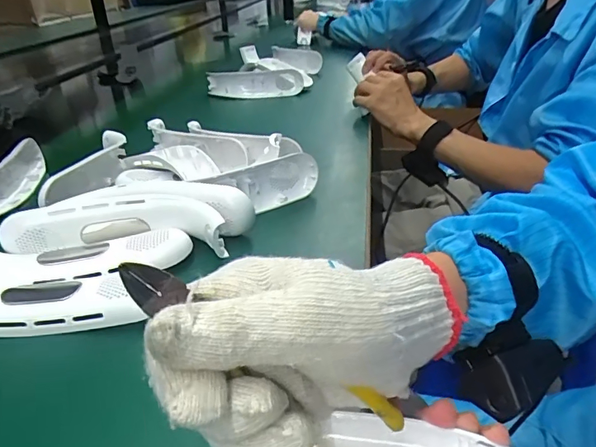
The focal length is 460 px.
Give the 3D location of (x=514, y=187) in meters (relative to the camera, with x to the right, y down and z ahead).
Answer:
(0.313, -0.052, 0.672)

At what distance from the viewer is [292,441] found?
192mm

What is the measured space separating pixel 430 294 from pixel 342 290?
0.051 m

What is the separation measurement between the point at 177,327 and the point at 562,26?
66.3 centimetres

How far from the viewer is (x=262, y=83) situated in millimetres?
921

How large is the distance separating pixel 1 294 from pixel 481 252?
1.139ft

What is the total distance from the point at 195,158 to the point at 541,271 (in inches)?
15.71

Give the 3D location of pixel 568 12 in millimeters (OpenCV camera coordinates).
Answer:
(359, -280, 617)

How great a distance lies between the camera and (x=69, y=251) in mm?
414

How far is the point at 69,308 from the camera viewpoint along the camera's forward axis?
0.343 metres

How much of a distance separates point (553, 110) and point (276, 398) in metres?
0.576

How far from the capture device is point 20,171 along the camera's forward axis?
0.620 metres

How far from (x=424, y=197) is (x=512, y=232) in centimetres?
67.7

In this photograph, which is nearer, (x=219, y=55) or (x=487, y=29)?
(x=487, y=29)

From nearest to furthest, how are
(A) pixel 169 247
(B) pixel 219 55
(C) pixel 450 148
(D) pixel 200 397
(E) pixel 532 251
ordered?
1. (D) pixel 200 397
2. (E) pixel 532 251
3. (A) pixel 169 247
4. (C) pixel 450 148
5. (B) pixel 219 55

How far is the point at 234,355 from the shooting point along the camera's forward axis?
183 millimetres

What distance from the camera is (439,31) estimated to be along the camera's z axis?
4.483ft

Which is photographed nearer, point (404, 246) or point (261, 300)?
point (261, 300)

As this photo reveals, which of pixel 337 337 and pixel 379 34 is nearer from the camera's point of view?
pixel 337 337

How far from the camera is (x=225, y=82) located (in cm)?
93.4

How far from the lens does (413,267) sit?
0.773 ft

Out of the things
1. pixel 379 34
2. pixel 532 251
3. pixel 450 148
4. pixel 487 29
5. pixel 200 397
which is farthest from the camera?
pixel 379 34

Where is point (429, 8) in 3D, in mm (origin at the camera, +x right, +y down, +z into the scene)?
(372, -608, 1314)
